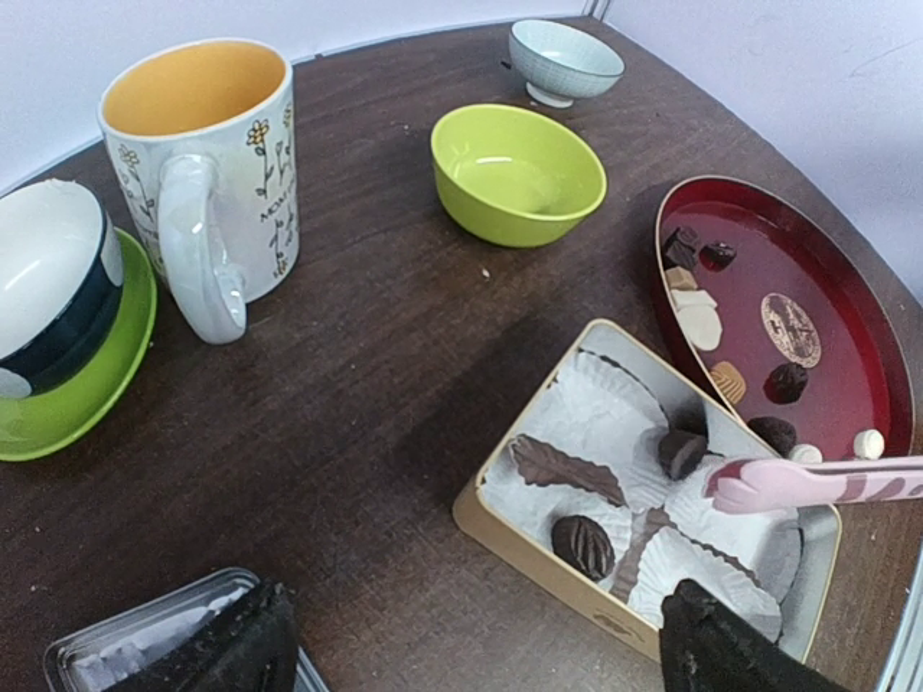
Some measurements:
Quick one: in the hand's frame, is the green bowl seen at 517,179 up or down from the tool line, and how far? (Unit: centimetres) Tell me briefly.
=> Move 6.9 cm up.
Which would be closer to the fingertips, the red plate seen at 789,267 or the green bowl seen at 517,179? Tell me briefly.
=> The green bowl is the closer one.
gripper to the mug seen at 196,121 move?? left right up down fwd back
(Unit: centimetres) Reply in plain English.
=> 14.1 cm to the left, 11.5 cm up and 16.3 cm forward, relative to the hand.
